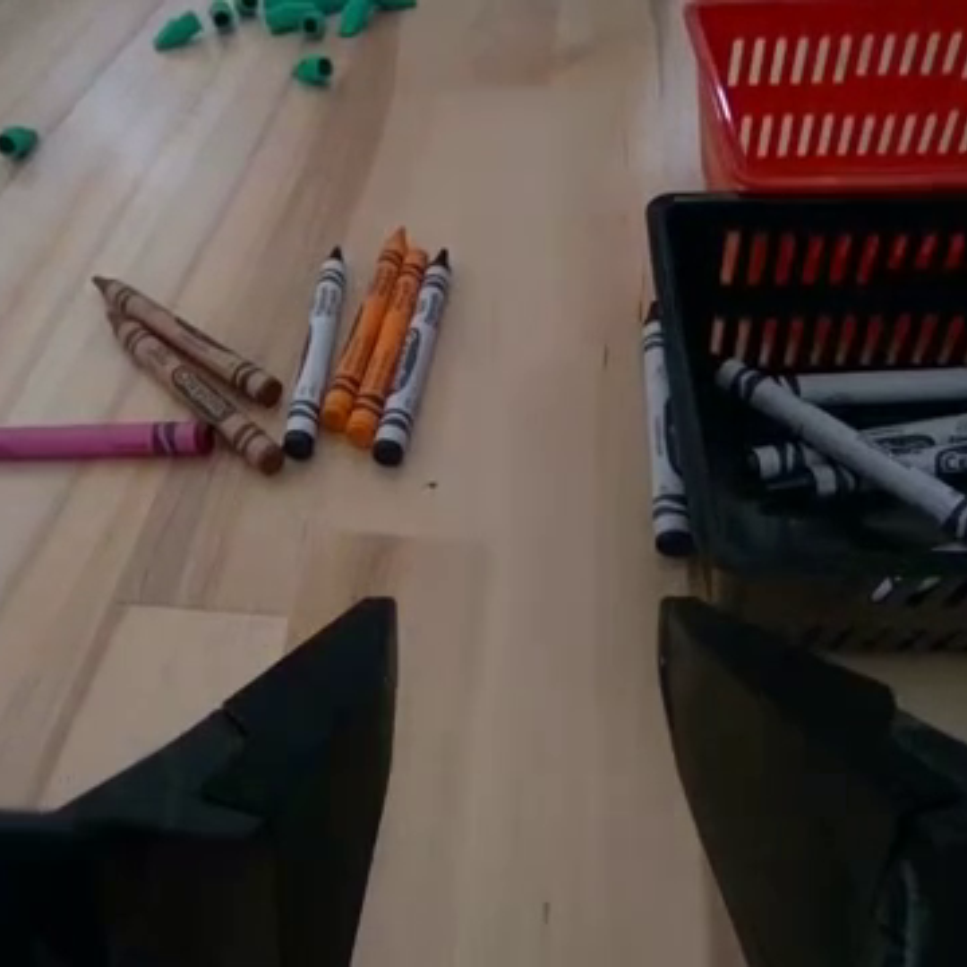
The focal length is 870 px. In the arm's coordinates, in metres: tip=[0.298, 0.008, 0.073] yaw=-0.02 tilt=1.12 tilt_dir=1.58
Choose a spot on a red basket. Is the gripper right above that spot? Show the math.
Red basket: pixel (879, 95)
Going straight down, the gripper lands at: (541, 878)
Offset right in the image ≈ 0.128 m
Offset up in the image ≈ 0.240 m
Image right, in the arm's axes = (cos(yaw), sin(yaw)) = (cos(-0.02), sin(-0.02)) = (1.000, -0.020)
Image up, in the arm's axes = (-sin(yaw), cos(yaw)) = (0.020, 1.000)
Move = offset right · image right + offset up · image up = 0.128 · (1.000, -0.020) + 0.240 · (0.020, 1.000) = (0.133, 0.237) m
Goal = tip + move = (0.298, 0.008) + (0.133, 0.237) = (0.431, 0.245) m
Distance to move = √(0.133² + 0.237²) = 0.272 m
Lined up (within 0.02 m)? 0.272 ≥ 0.02, so no
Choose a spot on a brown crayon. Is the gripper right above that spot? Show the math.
Brown crayon: pixel (229, 366)
Going straight down, the gripper lands at: (541, 878)
Offset right in the image ≈ -0.083 m
Offset up in the image ≈ 0.139 m
Image right, in the arm's axes = (cos(yaw), sin(yaw)) = (cos(-0.02), sin(-0.02)) = (1.000, -0.020)
Image up, in the arm's axes = (-sin(yaw), cos(yaw)) = (0.020, 1.000)
Move = offset right · image right + offset up · image up = -0.083 · (1.000, -0.020) + 0.139 · (0.020, 1.000) = (-0.080, 0.141) m
Goal = tip + move = (0.298, 0.008) + (-0.080, 0.141) = (0.218, 0.149) m
Distance to move = √((-0.080)² + 0.141²) = 0.162 m
Lined up (within 0.02 m)? 0.162 ≥ 0.02, so no
